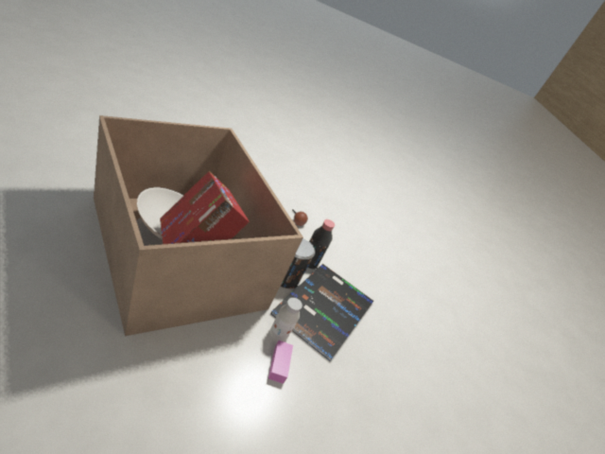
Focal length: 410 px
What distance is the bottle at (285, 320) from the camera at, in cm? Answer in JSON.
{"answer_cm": 81.3}

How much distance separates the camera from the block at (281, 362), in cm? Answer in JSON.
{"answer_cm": 78.6}

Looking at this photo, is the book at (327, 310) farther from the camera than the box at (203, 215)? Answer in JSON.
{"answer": true}

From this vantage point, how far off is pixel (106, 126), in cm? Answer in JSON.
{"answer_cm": 82.9}

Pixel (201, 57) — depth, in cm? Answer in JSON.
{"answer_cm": 195.5}

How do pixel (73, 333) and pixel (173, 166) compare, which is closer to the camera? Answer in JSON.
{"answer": "pixel (73, 333)"}

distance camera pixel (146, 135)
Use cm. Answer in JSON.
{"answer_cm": 92.2}

